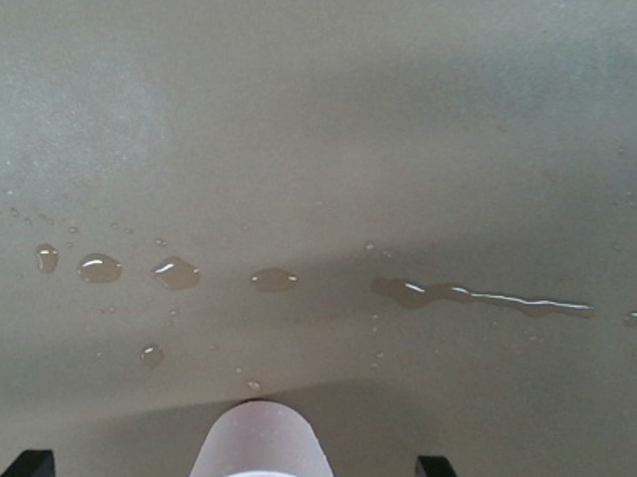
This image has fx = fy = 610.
(1) distance camera the spot at pixel (492,414)
I need it in centimetres. Leave out the unit.
Solution: 32.2
(2) Please determine how far apart the spot at pixel (363,82) and the spot at pixel (11,76) are. I need it in centimetres. Leave out the unit.
Solution: 15.8
(3) Say the depth of the spot at pixel (363,82). I need it in centimetres. Leave out the unit.
Solution: 28.1
(4) How far into the scene is the spot at pixel (424,120), counting from the camera? I need it in centimetres. Leave out the unit.
Solution: 28.7
(5) camera to the spot at pixel (11,76) distance pls
I need it in centimetres. Leave out the unit.
Solution: 26.5
(6) What's the depth of the spot at pixel (394,25) in this frame? I need it in centimetres. Leave out the unit.
Solution: 27.8
(7) How far is the spot at pixel (262,271) from me, looking through this camera? I need it in centimetres. Leave out the unit.
Solution: 29.4
